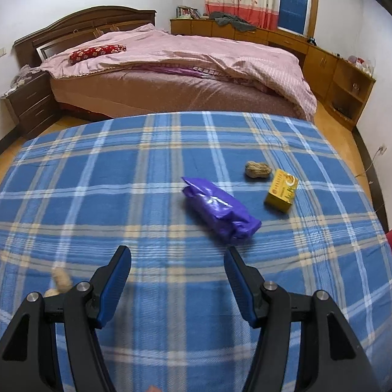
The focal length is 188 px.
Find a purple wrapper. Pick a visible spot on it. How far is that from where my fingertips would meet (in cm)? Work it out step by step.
Where the fingertips would meet: pixel (179, 250), depth ≈ 13.1 cm
Purple wrapper: pixel (220, 210), depth ≈ 14.4 cm
Forward = object depth − fingertip depth = 14.4 − 13.1 = 1.3 cm
Right of the fingertips ≈ 3.2 cm
Down from the fingertips ≈ -2.8 cm
Straight-line distance = √(forward² + right² + down²) = √(1.3² + 3.2² + (-2.8)²) = 4.4 cm
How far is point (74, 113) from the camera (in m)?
1.280
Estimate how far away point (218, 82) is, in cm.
63.9
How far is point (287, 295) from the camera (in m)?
0.066
